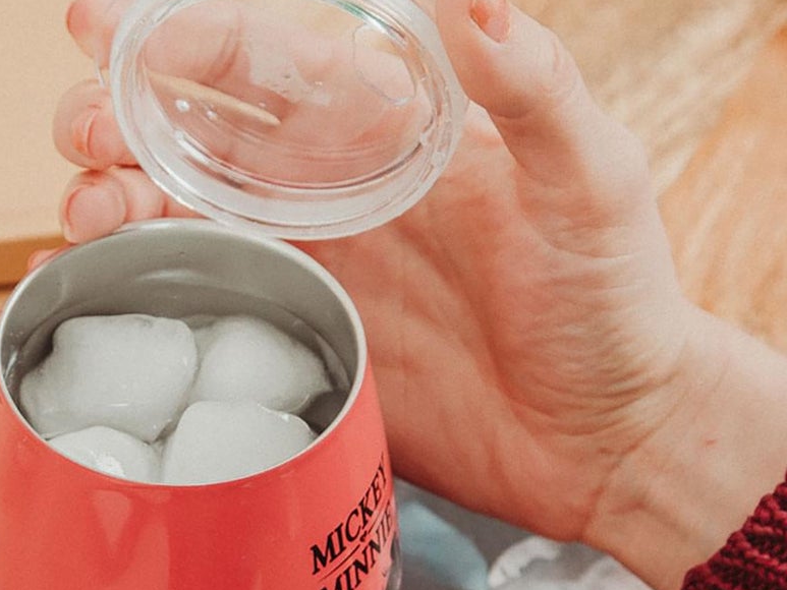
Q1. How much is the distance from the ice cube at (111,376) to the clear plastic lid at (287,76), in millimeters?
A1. My estimate is 92 millimeters.

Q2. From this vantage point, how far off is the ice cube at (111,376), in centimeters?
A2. I'd say 51.9 centimeters.

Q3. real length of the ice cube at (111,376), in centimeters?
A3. around 3.7 centimeters

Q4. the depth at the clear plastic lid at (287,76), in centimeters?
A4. Depth: 56.7 centimeters.

